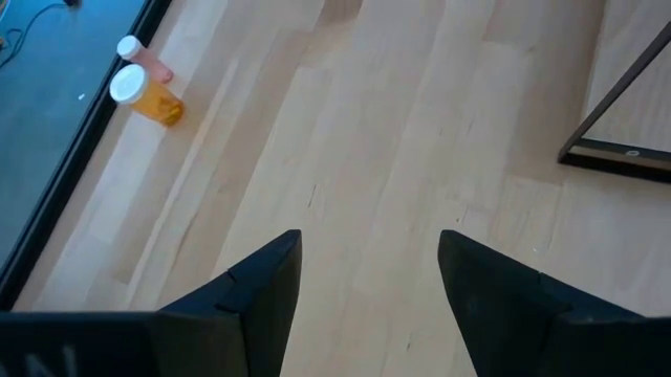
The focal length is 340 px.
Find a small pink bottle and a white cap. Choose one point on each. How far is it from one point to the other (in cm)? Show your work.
Small pink bottle: pixel (131, 50), depth ≈ 38.1 cm
White cap: pixel (131, 78), depth ≈ 36.0 cm
Gap across the image ≈ 4.0 cm
Depth gap = 38.1 - 36.0 = 2.1 cm
Total distance = sqrt(gap across the image^2 + depth gap^2) = sqrt(4.0^2 + 2.1^2) = 4.5 cm
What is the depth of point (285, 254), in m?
0.09
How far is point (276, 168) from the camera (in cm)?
35.5
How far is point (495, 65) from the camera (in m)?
0.32
